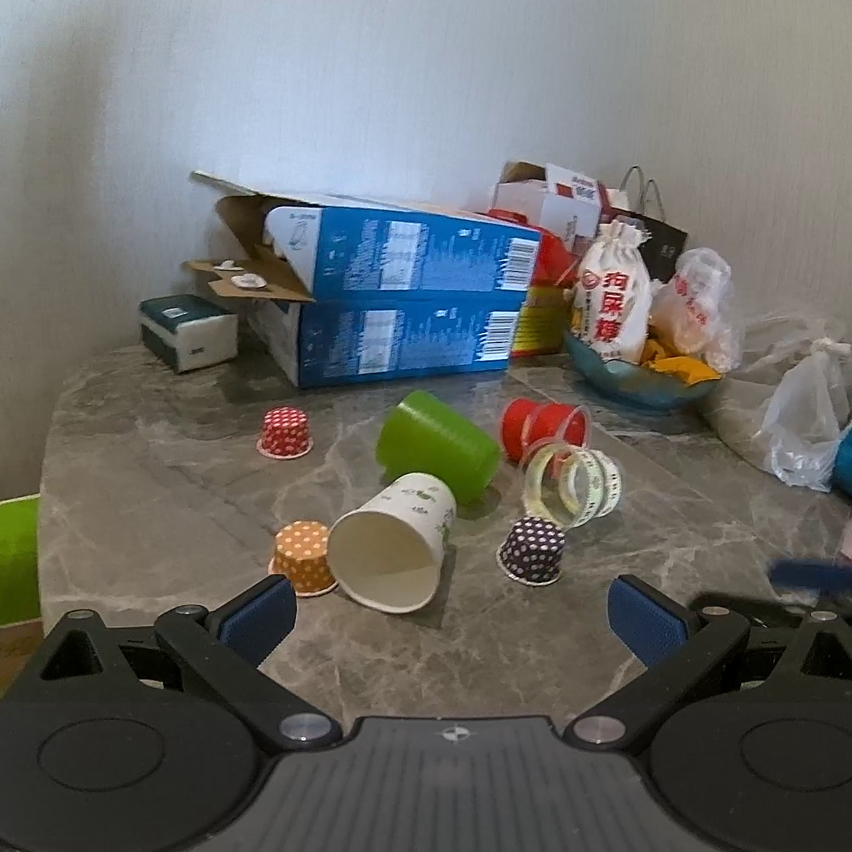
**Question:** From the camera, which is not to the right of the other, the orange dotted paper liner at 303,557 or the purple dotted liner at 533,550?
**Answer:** The orange dotted paper liner.

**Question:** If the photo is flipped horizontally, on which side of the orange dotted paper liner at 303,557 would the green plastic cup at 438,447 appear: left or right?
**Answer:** Left.

